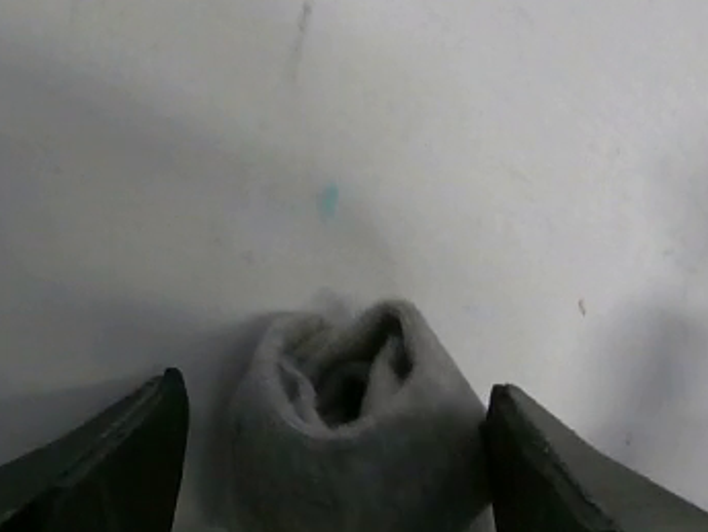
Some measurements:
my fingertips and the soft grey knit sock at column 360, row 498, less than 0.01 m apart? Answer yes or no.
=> no
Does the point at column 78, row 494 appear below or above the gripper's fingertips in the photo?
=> below
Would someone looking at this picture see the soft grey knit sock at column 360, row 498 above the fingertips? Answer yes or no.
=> no
